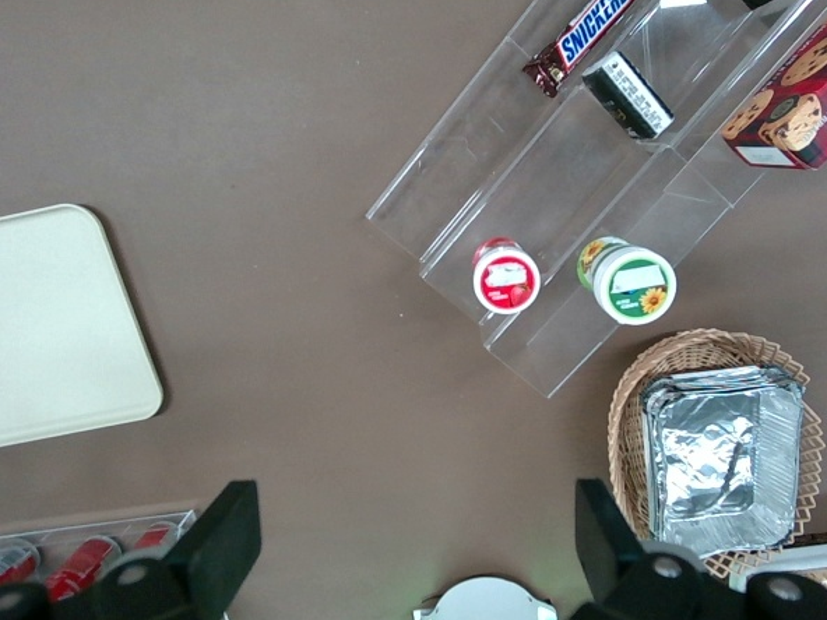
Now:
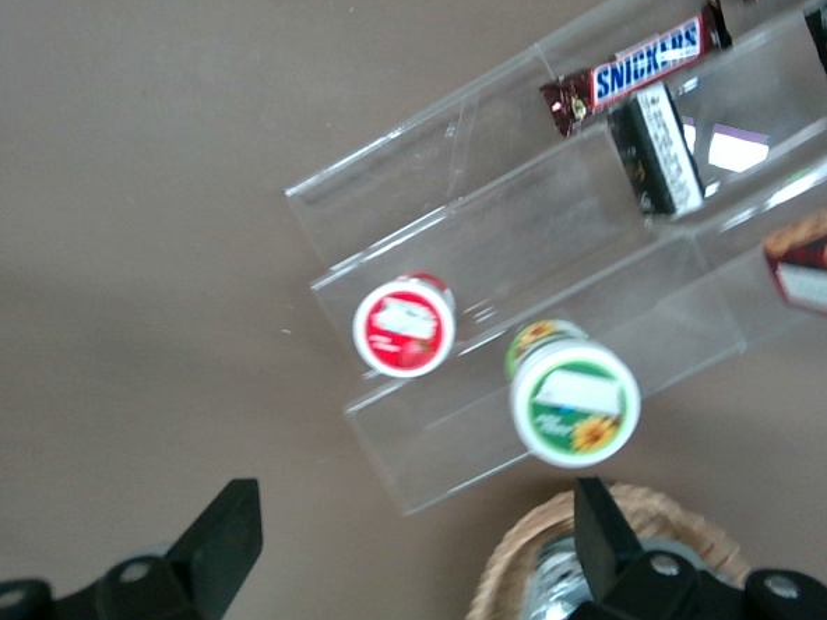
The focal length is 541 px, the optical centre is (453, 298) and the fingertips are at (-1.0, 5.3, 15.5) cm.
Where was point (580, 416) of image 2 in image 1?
[641, 293]
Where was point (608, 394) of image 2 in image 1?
[654, 273]
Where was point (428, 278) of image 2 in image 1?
[502, 241]
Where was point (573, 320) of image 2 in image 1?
[612, 234]
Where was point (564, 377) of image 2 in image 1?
[624, 273]
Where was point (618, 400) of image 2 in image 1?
[661, 274]
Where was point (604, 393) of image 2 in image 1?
[651, 273]
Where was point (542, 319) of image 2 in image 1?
[591, 240]
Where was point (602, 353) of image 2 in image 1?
[641, 251]
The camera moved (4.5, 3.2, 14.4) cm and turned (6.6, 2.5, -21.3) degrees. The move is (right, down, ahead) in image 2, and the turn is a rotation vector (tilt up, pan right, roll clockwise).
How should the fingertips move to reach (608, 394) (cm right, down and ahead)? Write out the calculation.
Match in image 1: (654, 273)
Lens distortion: small, but the parallax is too slight for a reliable depth
Depth ≈ 23.5 cm
Right of the camera = (x - centre x) * depth / focal length = (608 - 453) * 23.5 / 541 = 6.7 cm
Down from the camera = (y - centre y) * depth / focal length = (394 - 298) * 23.5 / 541 = 4.2 cm
Offset = (right, down, depth) - fingertips = (6.7, 4.2, 23.5) - (-1.0, 5.3, 15.5) = (7.7, -1.1, 8.0) cm
Would closing now pinch that exact spot? no
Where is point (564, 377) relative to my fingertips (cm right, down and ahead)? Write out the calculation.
Match in image 1: (624, 273)
Lens distortion: small
Without the rotation = (624, 273) rotated by (-6.6, -2.5, 21.3) degrees = (586, 393)
Shift in x = 586 - 564 = 22 px
Pixels from centre = 586 - 453 = 133 px
Depth = (focal length * move right - pixels from centre * move ahead) / shift = (541 * 4.5 - 133 * 14.4) / 22 = (2434.5 - 1915.2) / 22 = 519.3 / 22 = 23.6 cm
Right of the camera = (x - centre x) * depth / focal length = (564 - 453) * 23.6 / 541 = 4.8 cm
Down from the camera = (y - centre y) * depth / focal length = (377 - 298) * 23.6 / 541 = 3.4 cm
Offset = (right, down, depth) - fingertips = (4.8, 3.4, 23.6) - (-1.0, 5.3, 15.5) = (5.8, -1.9, 8.1) cm
Would closing now pinch that exact spot? no
